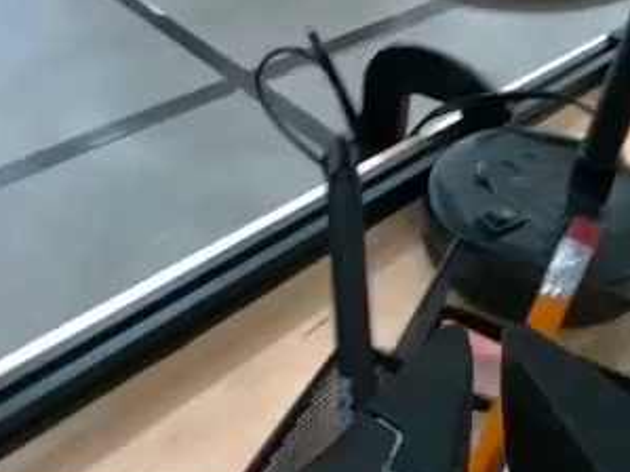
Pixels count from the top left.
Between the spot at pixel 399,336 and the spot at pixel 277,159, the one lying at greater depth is the spot at pixel 277,159.
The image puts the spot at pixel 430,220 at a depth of 34.0cm.
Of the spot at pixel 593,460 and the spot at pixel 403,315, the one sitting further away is the spot at pixel 403,315.
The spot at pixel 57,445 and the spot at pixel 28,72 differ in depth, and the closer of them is the spot at pixel 57,445.
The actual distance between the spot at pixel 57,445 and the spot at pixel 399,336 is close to 14.3cm.
